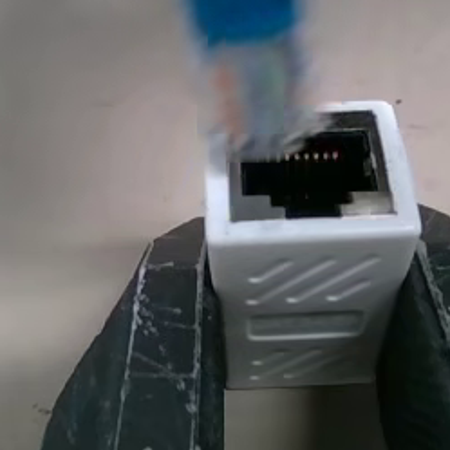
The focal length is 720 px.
Query: Ignore everything else; how wide is the white coupler?
A) 2 centimetres
B) 4 centimetres
Result: A)
Query: How far off is the white coupler from whoever took this picture?
A) 13 centimetres
B) 7 centimetres
Result: B)
